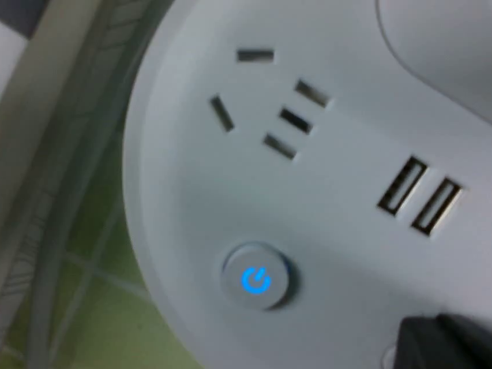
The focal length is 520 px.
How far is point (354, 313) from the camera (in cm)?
12.2
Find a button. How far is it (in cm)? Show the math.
Location: (254, 269)
Edges: (226, 261), (286, 291)
Apparent size = sqrt((286 - 226)^2 + (291 - 261)^2) = 67 px
True size ≈ 1.5 cm
Depth = focal length * true size / apparent size = 520 * 1.5 / 67 = 11.6 cm
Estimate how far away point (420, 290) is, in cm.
12.0
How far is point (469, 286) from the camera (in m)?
0.119
